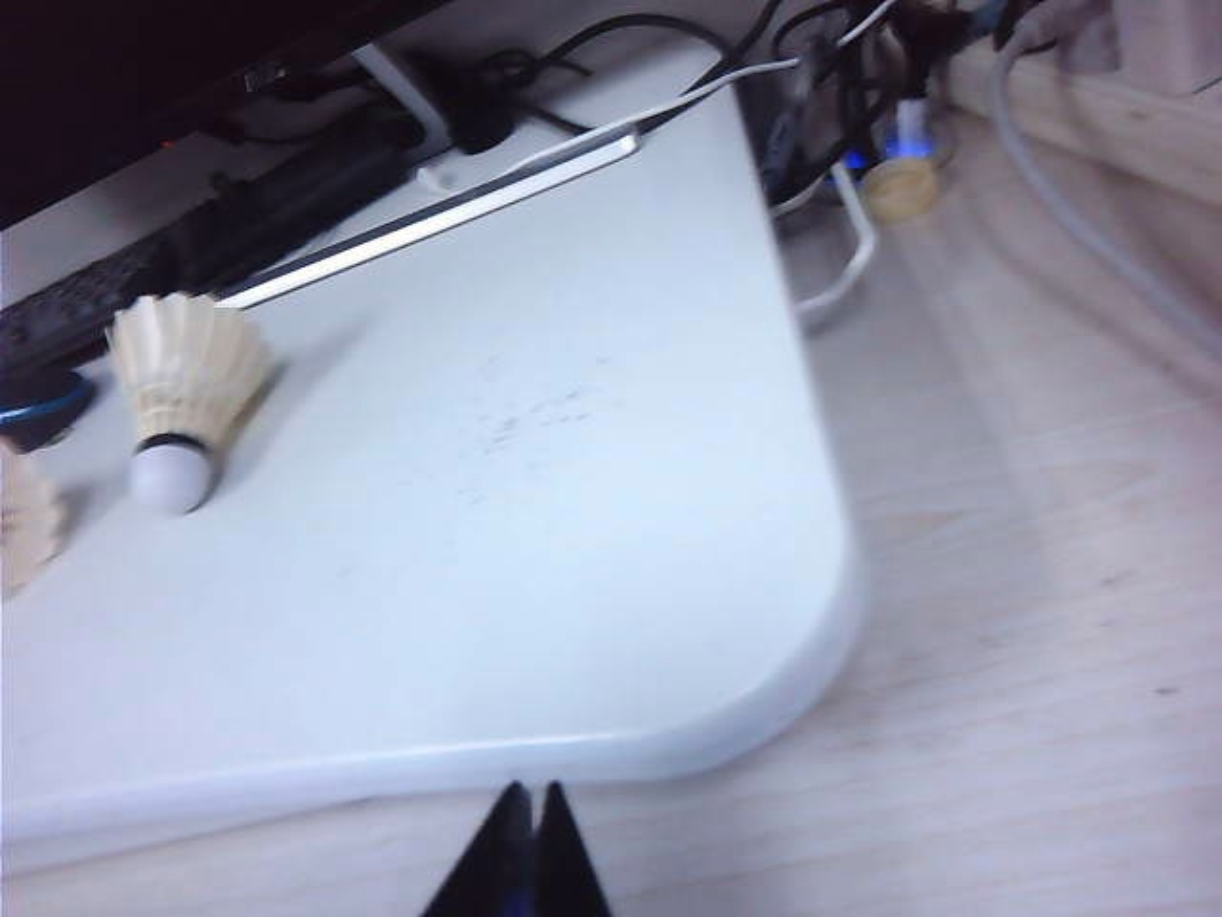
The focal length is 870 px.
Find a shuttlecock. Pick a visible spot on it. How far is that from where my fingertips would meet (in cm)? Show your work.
Where the fingertips would meet: at (540, 793), depth ≈ 9.6 cm
Shuttlecock: at (193, 362), depth ≈ 34.2 cm
Forward = object depth − fingertip depth = 34.2 − 9.6 = 24.6 cm
Right of the fingertips ≈ -15.9 cm
Down from the fingertips ≈ -7.4 cm
Distance = √(forward² + right² + down²) = √(24.6² + (-15.9)² + (-7.4)²) = 30.2 cm
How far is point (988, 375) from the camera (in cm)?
29.6
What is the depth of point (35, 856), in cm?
29.6
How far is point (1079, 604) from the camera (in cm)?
22.3
